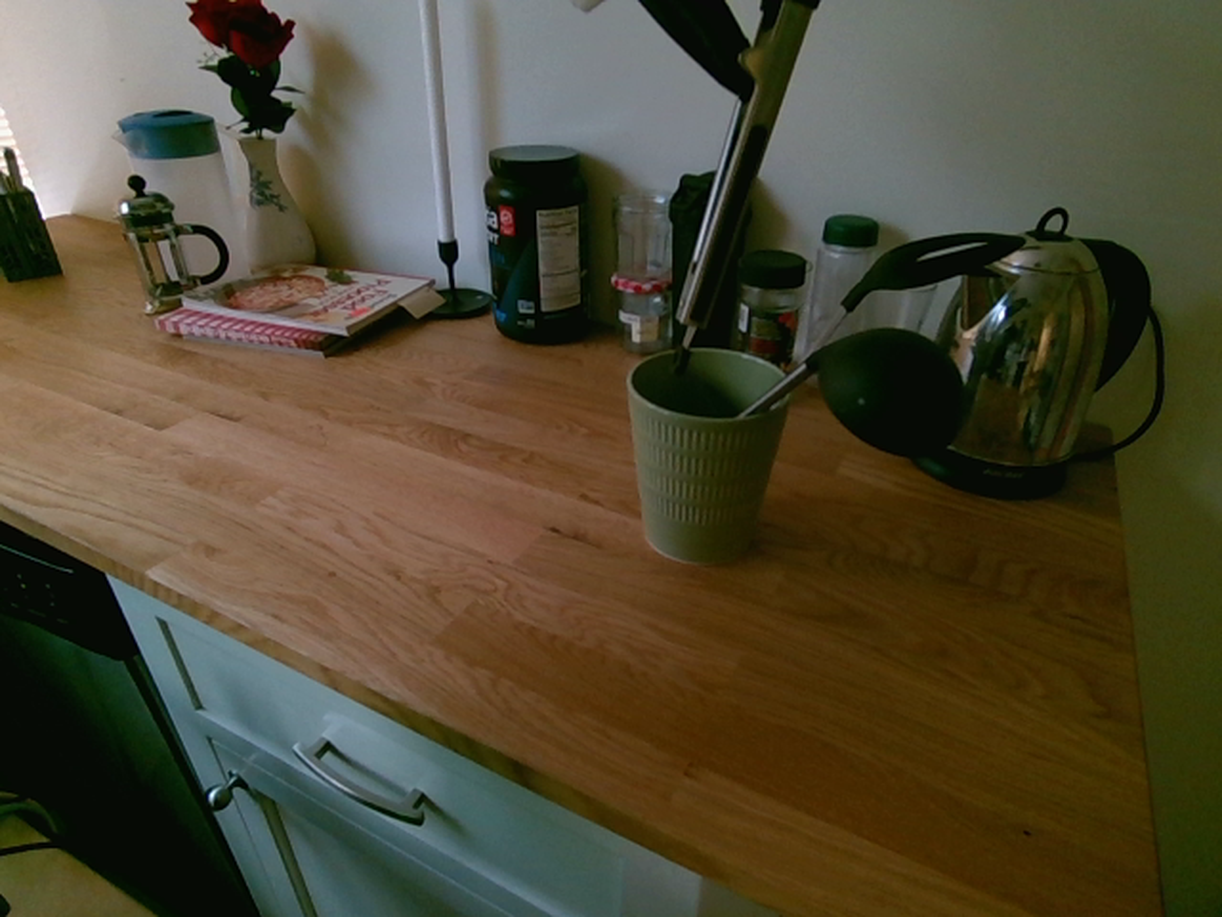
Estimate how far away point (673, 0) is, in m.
0.442
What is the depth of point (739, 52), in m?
0.466
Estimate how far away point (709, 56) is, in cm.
46.8
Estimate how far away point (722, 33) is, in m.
0.456
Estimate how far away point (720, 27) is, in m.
0.454
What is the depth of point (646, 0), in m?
0.464
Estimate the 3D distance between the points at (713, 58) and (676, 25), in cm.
3.0
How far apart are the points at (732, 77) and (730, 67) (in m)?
0.006
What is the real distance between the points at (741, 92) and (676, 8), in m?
0.064
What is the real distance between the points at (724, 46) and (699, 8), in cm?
2.7
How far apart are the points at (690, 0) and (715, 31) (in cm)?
2.4
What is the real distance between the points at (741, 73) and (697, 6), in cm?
4.9
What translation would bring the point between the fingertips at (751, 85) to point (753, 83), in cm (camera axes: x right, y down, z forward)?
0.0, 0.3, -0.8
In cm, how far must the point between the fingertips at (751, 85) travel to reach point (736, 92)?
1.2
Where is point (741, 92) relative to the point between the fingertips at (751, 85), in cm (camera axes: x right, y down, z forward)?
-0.7, 0.8, -0.7
